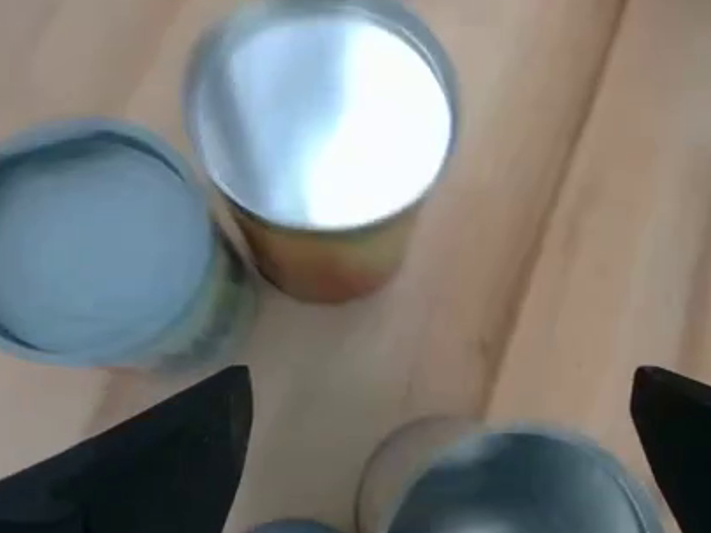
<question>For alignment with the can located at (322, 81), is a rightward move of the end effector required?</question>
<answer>no</answer>
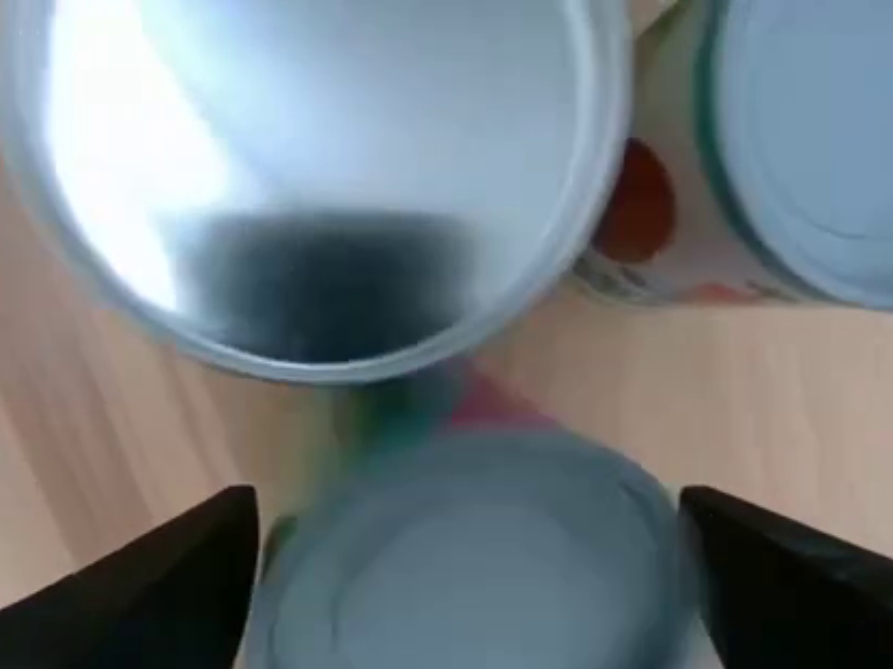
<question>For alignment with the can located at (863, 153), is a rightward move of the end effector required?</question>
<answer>yes</answer>
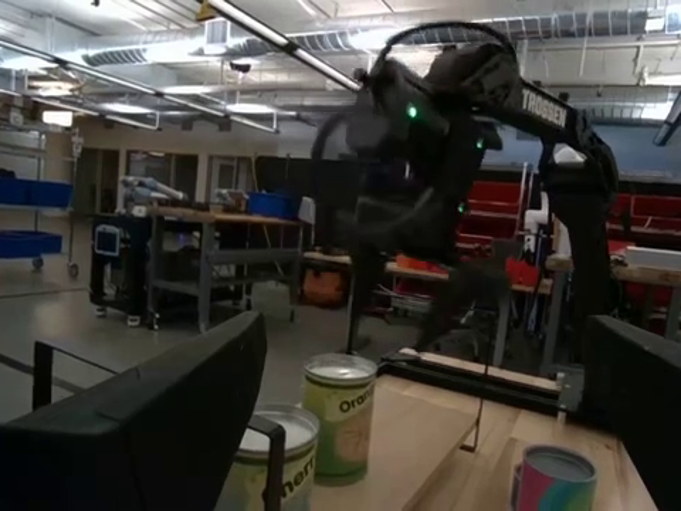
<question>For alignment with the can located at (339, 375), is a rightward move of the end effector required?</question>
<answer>no</answer>
